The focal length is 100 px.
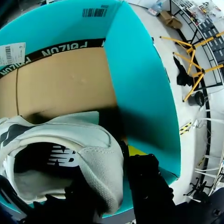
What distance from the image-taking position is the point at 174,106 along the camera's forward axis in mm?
82

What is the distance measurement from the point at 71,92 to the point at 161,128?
7.40 inches

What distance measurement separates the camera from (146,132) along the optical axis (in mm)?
139

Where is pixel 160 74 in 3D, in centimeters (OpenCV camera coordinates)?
(4.9, -3.8, 8.6)

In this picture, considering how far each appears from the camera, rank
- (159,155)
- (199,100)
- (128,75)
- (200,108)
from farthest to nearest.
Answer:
1. (200,108)
2. (199,100)
3. (128,75)
4. (159,155)

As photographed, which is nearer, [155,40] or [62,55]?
[62,55]

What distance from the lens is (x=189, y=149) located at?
4.562 feet

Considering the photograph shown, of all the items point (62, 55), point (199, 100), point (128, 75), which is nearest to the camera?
point (128, 75)

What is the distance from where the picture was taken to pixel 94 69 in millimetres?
215

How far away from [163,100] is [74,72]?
0.194m

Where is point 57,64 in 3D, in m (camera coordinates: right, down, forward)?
(-0.134, -0.111, 0.191)

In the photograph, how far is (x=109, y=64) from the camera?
0.212 metres

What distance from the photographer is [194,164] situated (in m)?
1.462

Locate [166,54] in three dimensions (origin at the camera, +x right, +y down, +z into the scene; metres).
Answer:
(0.934, -1.010, 1.313)

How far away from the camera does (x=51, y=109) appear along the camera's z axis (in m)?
0.189

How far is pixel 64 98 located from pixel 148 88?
0.563 ft

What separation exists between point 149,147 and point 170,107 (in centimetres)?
8.0

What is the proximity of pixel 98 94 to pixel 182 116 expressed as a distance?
164.8cm

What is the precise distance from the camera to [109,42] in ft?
0.583

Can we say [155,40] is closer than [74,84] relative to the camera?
No

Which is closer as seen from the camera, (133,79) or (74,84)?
(133,79)

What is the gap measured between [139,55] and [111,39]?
0.105m

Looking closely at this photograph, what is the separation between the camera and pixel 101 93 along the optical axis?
0.218 m
